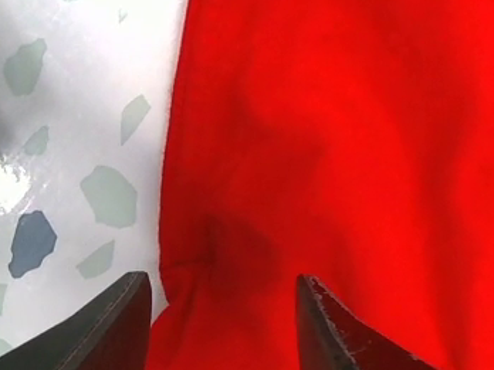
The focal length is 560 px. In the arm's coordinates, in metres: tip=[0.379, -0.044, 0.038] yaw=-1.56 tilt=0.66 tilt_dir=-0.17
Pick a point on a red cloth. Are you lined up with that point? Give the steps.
Red cloth: at (433, 116)
Spot straight below the gripper: (213, 258)
Offset right in the picture ≈ 0.069 m
Offset up in the picture ≈ 0.044 m
Picture right, in the arm's axes = (cos(yaw), sin(yaw)) = (cos(-1.56), sin(-1.56)) = (0.011, -1.000)
Picture up, in the arm's axes = (-sin(yaw), cos(yaw)) = (1.000, 0.011)
Move = offset right × picture right + offset up × picture up = 0.069 × (0.011, -1.000) + 0.044 × (1.000, 0.011) = (0.045, -0.069) m
Target = tip + move = (0.379, -0.044) + (0.045, -0.069) = (0.424, -0.113) m
Distance to move = √(0.045² + (-0.069)²) = 0.082 m
Lined up (within 0.02 m)? 0.082 ≥ 0.02, so no
